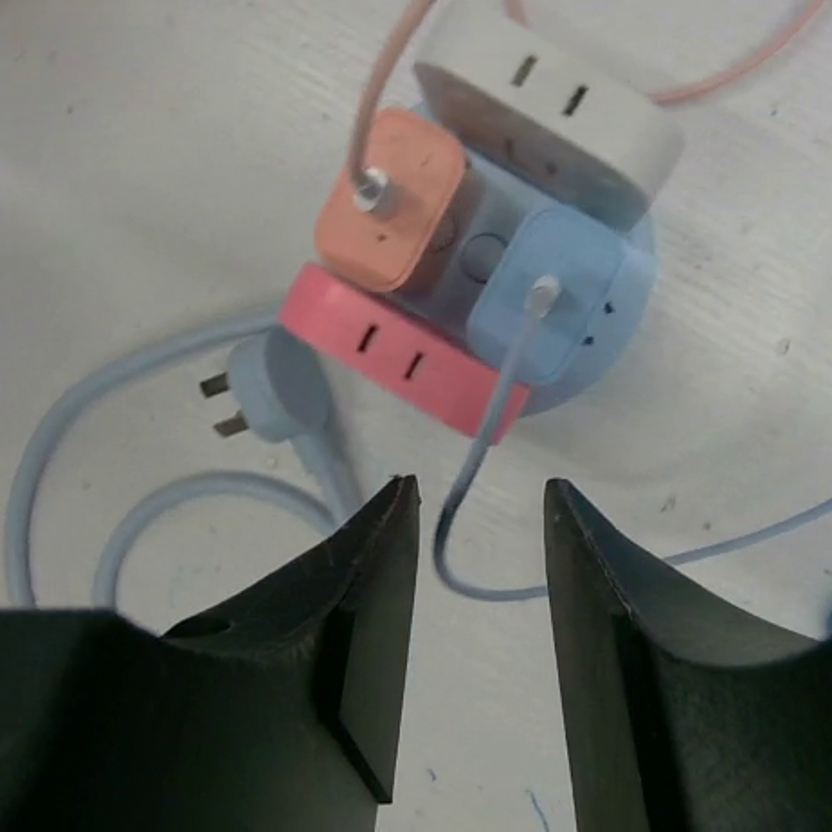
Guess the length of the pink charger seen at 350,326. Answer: 5 cm
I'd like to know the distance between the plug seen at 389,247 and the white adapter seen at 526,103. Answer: 5 cm
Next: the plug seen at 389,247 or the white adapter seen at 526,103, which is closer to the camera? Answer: The white adapter
